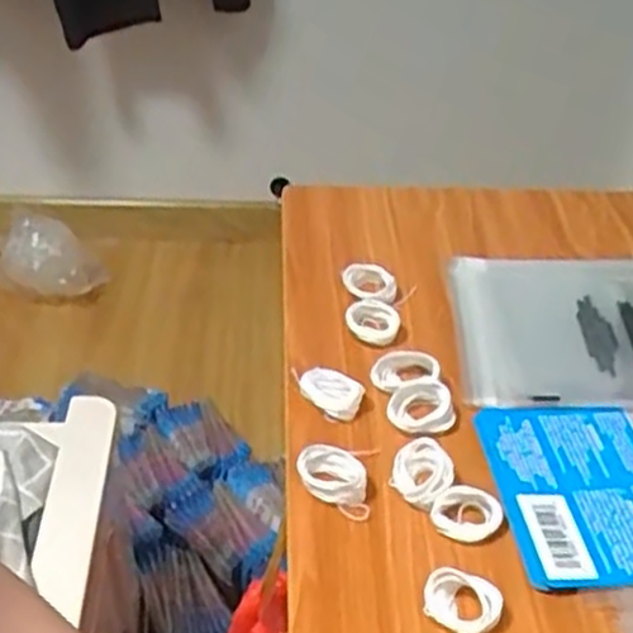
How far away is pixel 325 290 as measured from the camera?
58.1 centimetres

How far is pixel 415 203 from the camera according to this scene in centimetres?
69.4

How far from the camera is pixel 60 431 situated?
0.978 m

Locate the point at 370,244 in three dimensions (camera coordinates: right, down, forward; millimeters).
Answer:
(37, -49, 631)

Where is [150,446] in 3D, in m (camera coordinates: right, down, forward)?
(-0.258, 0.202, 1.407)

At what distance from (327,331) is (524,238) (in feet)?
0.674

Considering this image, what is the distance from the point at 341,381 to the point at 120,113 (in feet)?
4.791

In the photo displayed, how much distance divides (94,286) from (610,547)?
60.42 inches

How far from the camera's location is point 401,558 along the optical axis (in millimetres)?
412

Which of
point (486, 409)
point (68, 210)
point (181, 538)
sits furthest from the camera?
point (68, 210)

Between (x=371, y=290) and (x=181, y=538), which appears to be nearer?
(x=371, y=290)

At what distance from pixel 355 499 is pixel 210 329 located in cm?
156.2

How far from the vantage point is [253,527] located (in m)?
1.270

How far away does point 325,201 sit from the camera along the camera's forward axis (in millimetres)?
674

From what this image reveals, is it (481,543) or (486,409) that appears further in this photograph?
(486,409)

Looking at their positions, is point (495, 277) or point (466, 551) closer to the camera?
point (466, 551)

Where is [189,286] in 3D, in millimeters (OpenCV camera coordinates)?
(-277, -63, 2006)

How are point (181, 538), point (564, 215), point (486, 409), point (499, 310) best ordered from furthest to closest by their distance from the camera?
1. point (181, 538)
2. point (564, 215)
3. point (499, 310)
4. point (486, 409)

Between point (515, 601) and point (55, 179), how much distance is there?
1714 millimetres

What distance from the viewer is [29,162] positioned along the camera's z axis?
75.60 inches

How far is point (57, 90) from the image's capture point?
5.959 ft

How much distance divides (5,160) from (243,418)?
2.371 feet

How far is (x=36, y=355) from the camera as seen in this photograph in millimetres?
1894
